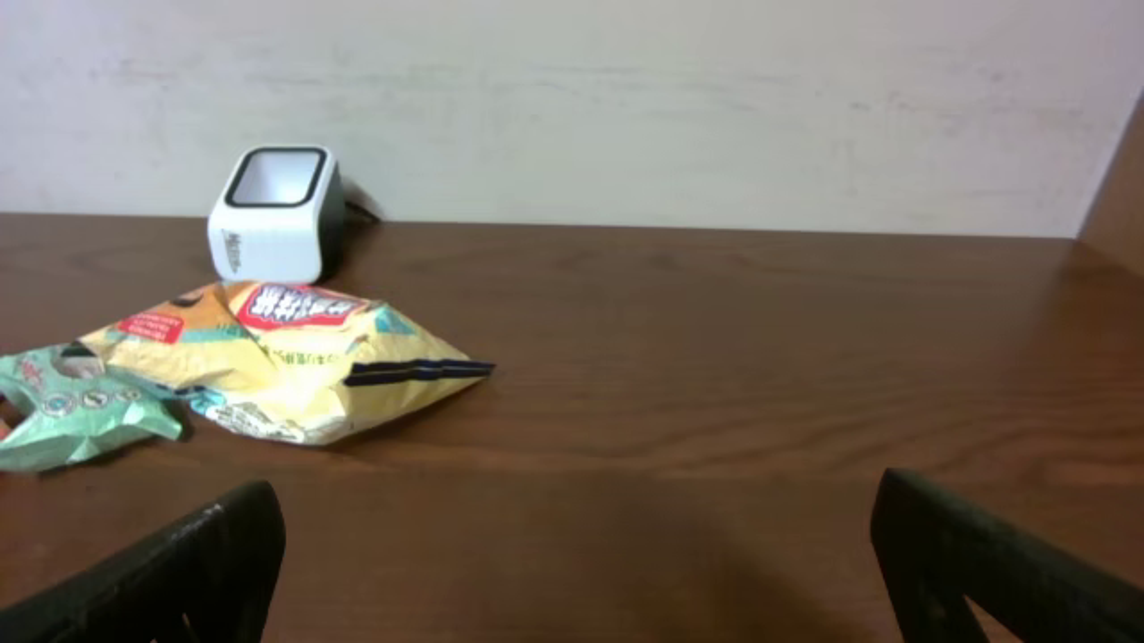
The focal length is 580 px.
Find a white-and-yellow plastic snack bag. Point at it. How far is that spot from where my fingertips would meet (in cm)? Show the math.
Where the fingertips would meet: at (565, 532), depth ≈ 9.5 cm
White-and-yellow plastic snack bag: at (299, 363), depth ≈ 32.6 cm
Ahead = object depth − fingertip depth = 32.6 − 9.5 = 23.1 cm
Right of the fingertips ≈ -15.1 cm
Down from the fingertips ≈ -1.0 cm
Distance = √(ahead² + right² + down²) = √(23.1² + (-15.1)² + (-1.0)²) = 27.6 cm
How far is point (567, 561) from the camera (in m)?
0.27
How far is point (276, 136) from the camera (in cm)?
57.1
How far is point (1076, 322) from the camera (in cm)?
46.7
